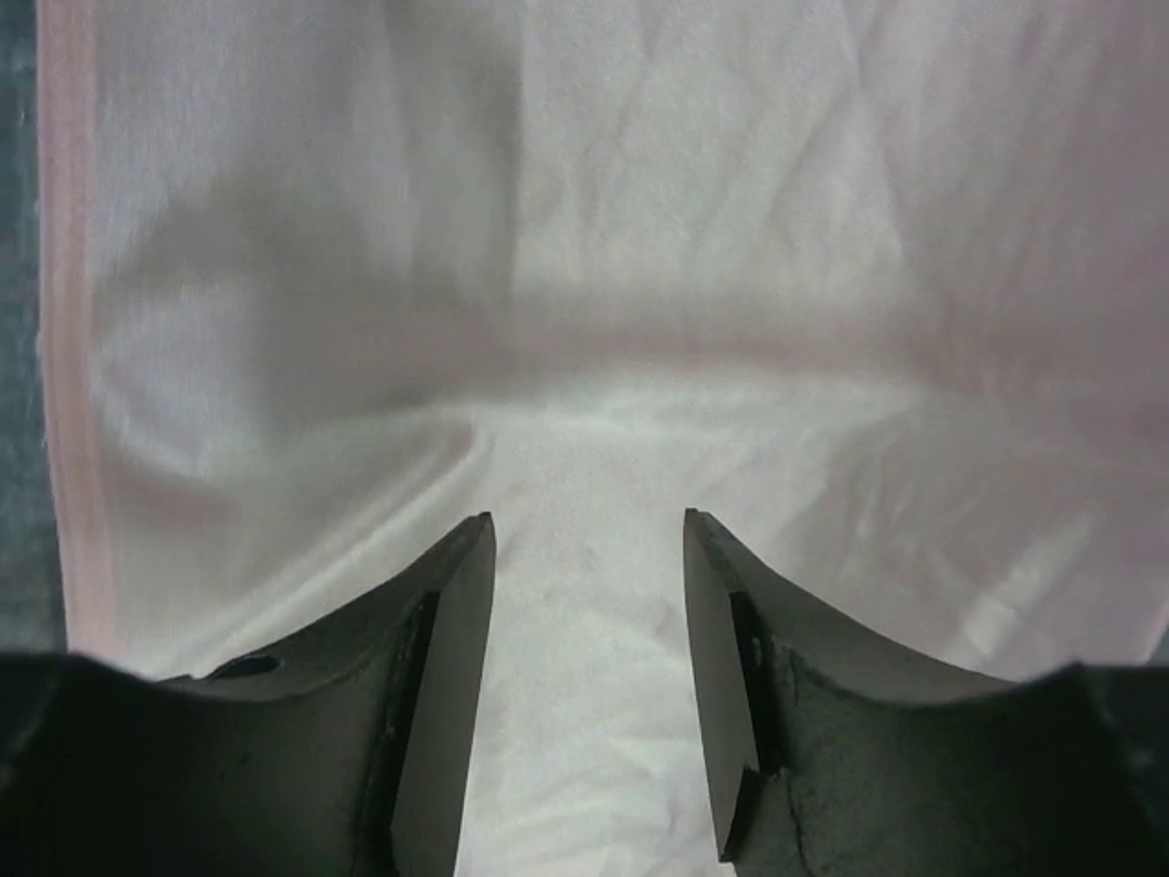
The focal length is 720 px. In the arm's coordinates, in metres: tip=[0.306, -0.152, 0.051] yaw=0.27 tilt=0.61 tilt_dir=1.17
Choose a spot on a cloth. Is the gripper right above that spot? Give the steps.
Cloth: at (800, 269)
Spot straight below the gripper: (520, 450)
Error right in the image ~ 0.083 m
Error up in the image ~ 0.041 m
Image right, in the arm's axes = (cos(yaw), sin(yaw)) = (cos(0.27), sin(0.27)) = (0.964, 0.267)
Image up, in the arm's axes = (-sin(yaw), cos(yaw)) = (-0.267, 0.964)
Move = error right * image right + error up * image up = 0.083 * (0.964, 0.267) + 0.041 * (-0.267, 0.964) = (0.069, 0.062) m
New position = tip + move = (0.306, -0.152) + (0.069, 0.062) = (0.375, -0.090) m
Length of the move = sqrt(0.069**2 + 0.062**2) = 0.093 m
Lined up (within 0.02 m)? 0.093 >= 0.02, so no
